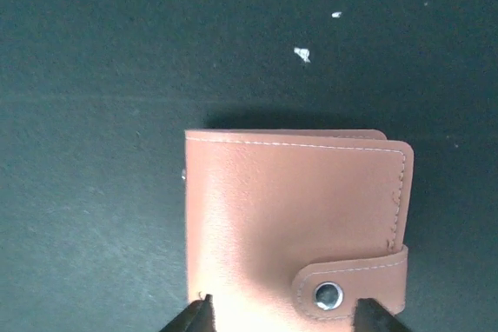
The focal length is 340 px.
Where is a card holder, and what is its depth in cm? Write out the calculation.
Position in the image: (296, 212)
Edges: (187, 267), (407, 267)
Size in pixels = 407 - 187 = 220 px
Real size ≈ 7.7 cm
Distance = focal length * real size / size in pixels = 340 * 7.7 / 220 = 11.9 cm
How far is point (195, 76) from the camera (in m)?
0.129
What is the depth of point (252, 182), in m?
0.110
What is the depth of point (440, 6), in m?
0.122
